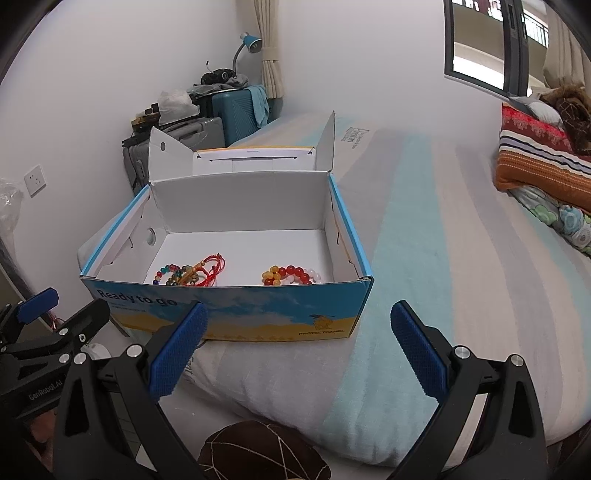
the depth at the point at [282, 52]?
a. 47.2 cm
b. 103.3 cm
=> b
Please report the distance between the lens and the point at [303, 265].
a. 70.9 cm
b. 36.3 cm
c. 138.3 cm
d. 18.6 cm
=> b
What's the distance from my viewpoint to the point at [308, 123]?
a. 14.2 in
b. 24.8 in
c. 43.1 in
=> c
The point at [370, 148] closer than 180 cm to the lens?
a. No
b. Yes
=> b
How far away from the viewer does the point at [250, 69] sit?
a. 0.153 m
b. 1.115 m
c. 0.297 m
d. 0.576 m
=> b
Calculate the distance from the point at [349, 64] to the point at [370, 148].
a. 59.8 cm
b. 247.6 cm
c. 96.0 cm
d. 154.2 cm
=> a
